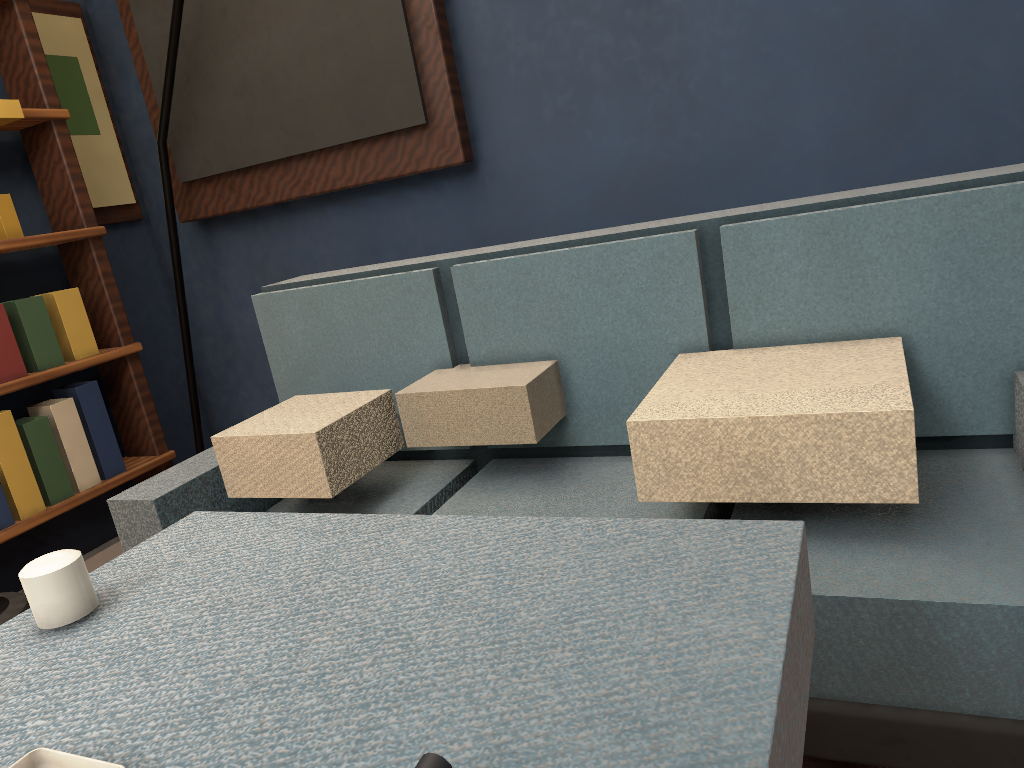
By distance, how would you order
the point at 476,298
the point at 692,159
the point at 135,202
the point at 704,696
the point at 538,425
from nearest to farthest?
the point at 704,696 → the point at 538,425 → the point at 476,298 → the point at 692,159 → the point at 135,202

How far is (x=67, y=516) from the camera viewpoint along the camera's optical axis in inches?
115.95

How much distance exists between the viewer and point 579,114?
2482 millimetres

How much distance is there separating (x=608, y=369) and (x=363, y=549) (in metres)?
1.214

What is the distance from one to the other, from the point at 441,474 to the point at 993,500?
4.675 feet

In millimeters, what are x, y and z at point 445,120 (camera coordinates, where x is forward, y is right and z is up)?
(2555, -222, 878)

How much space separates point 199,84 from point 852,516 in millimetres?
2664

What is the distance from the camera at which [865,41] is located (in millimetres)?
2112

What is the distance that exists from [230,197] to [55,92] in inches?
26.29

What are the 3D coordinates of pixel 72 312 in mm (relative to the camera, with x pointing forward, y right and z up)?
(2754, -1578, 257)

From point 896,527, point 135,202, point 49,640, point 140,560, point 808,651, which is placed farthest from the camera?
point 135,202

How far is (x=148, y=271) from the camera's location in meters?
3.341

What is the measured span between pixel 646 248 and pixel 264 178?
5.459 feet

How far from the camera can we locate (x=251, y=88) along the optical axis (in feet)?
9.138

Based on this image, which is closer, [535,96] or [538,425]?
[538,425]

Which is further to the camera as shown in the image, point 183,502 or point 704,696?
point 183,502

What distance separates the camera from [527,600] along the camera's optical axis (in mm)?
804

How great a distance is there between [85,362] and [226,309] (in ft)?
2.282

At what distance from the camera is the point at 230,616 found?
0.892m

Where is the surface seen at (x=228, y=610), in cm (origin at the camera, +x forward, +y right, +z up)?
(90.7, -33.5, -26.8)

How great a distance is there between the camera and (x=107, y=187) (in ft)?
10.260

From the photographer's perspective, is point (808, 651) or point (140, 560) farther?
point (140, 560)

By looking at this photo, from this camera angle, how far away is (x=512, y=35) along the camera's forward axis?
249.2 cm
